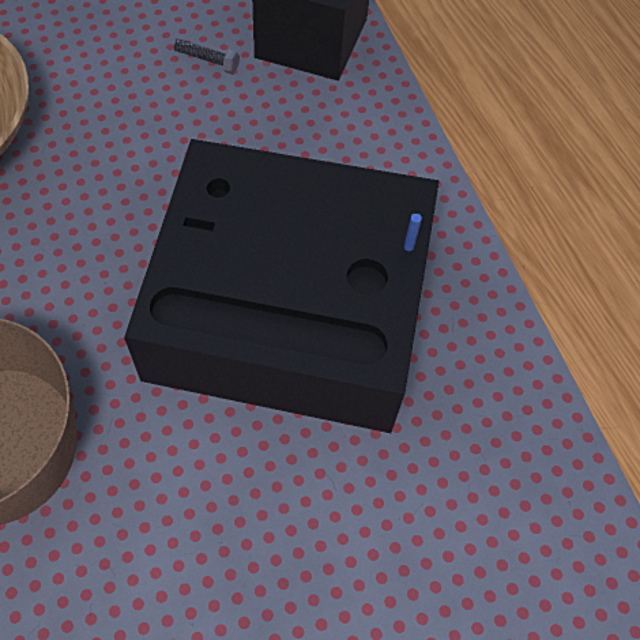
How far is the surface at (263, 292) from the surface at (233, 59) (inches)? about 7 inches
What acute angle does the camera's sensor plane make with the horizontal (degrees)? about 27°
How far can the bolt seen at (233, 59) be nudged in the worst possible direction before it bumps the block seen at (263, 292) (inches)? about 4 inches
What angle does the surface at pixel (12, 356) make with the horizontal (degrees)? about 81°
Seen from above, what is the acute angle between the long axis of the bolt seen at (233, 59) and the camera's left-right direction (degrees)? about 22°
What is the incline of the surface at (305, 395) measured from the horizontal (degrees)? about 90°
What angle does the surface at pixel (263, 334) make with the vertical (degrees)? about 90°
